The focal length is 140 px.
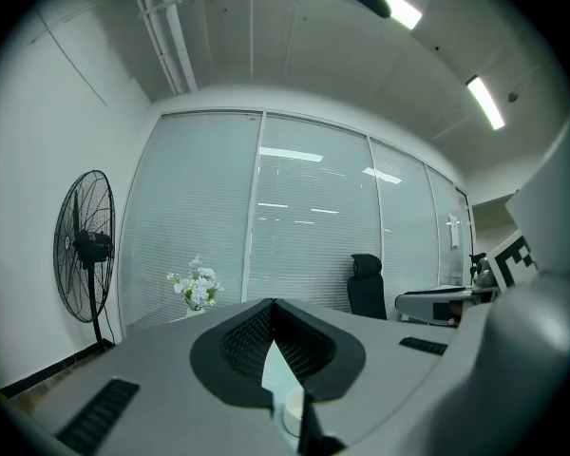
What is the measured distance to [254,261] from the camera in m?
0.926

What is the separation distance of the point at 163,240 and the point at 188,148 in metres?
0.783

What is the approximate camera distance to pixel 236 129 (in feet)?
3.516

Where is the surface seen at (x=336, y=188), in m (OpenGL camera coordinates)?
(0.426, 0.323, -1.125)

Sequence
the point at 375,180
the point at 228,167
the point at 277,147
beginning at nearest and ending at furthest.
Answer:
the point at 228,167 < the point at 277,147 < the point at 375,180

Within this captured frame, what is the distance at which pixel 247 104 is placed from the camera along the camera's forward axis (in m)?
1.126

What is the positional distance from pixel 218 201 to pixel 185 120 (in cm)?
99.1

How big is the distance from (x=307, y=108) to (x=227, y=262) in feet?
5.351

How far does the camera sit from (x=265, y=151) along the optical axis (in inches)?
42.20

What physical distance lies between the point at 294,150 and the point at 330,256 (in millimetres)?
904

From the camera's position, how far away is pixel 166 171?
91.3 centimetres

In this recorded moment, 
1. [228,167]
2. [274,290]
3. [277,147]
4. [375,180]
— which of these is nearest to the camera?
[274,290]

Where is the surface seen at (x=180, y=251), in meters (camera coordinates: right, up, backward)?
(-0.727, -0.163, -0.849)

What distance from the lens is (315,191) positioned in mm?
1086

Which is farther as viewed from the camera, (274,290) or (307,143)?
(307,143)

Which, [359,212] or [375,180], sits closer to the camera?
[359,212]

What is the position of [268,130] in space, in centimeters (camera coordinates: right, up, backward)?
(-13.9, 85.8, -111.3)

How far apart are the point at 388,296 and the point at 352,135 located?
5.289ft

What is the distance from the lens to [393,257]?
1132 mm

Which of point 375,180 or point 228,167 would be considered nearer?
point 228,167

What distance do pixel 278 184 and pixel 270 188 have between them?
0.236 feet

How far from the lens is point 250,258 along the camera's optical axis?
3.029ft

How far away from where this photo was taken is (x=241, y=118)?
3.619 ft
